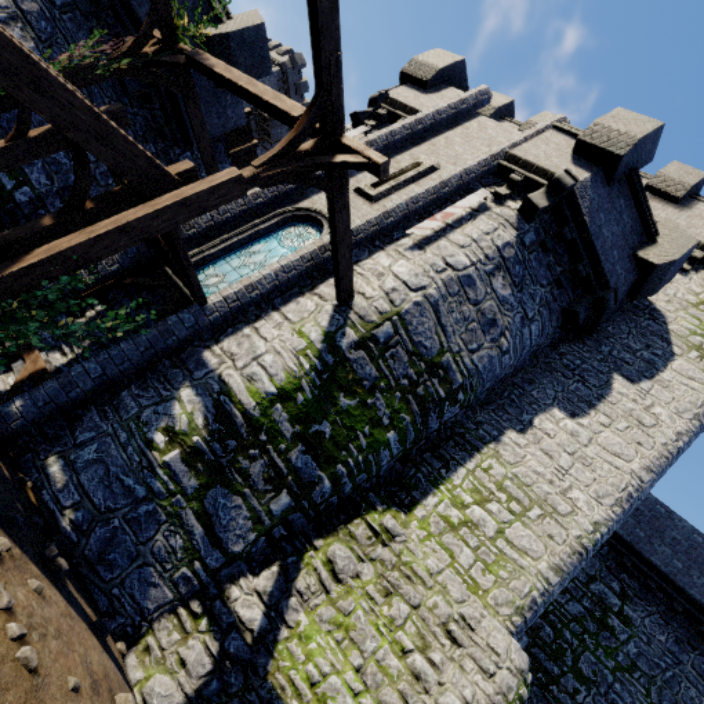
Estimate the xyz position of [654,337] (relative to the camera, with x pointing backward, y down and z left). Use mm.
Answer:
(-13307, -402, -9044)

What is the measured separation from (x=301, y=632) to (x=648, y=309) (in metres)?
13.6

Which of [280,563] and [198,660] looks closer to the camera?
[198,660]

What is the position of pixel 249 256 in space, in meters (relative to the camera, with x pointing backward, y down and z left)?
(-11.35, -2.40, 2.60)

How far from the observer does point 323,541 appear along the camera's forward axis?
908 centimetres

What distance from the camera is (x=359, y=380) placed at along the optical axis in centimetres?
949

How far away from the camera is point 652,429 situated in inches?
446

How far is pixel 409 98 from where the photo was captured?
1518 cm

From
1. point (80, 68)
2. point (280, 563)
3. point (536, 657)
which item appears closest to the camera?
point (280, 563)

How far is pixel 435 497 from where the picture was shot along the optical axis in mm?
10400

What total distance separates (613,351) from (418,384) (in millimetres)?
6836

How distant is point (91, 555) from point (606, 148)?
1480cm

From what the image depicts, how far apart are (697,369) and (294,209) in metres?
12.1

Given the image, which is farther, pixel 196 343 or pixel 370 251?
pixel 370 251

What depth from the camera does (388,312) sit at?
989 centimetres

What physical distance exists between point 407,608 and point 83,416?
7.23 m

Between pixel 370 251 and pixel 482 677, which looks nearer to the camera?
pixel 482 677

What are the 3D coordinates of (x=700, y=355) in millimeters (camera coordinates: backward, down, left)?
(-12822, 128, -10046)

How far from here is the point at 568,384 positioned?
486 inches

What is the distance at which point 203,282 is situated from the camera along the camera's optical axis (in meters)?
10.8

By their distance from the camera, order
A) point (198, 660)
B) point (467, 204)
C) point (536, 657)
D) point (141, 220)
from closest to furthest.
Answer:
point (141, 220)
point (198, 660)
point (467, 204)
point (536, 657)

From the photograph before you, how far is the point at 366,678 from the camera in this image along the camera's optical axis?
7.40 meters

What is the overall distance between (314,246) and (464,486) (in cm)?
673
